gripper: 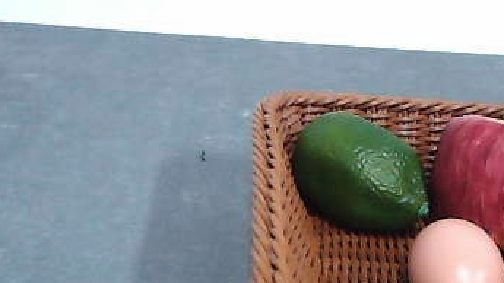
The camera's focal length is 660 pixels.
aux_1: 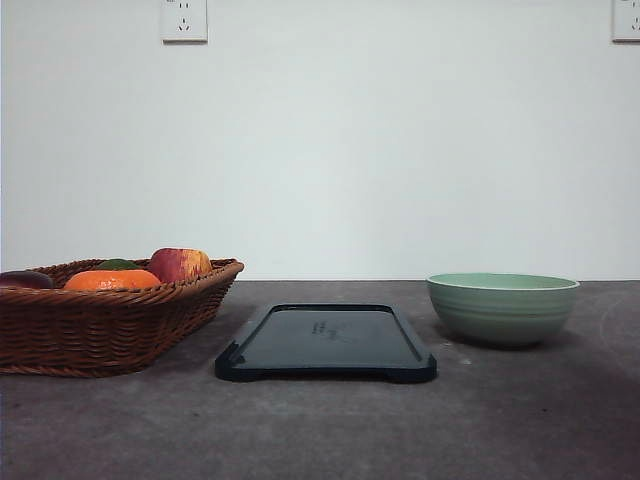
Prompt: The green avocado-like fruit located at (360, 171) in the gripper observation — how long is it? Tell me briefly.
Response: Around 3.2 inches, longest side.

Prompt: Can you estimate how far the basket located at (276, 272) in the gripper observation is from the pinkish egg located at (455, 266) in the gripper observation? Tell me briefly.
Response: 3.6 inches

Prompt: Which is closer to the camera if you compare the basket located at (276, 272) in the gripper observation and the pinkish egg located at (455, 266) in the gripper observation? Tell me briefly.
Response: The basket is closest.

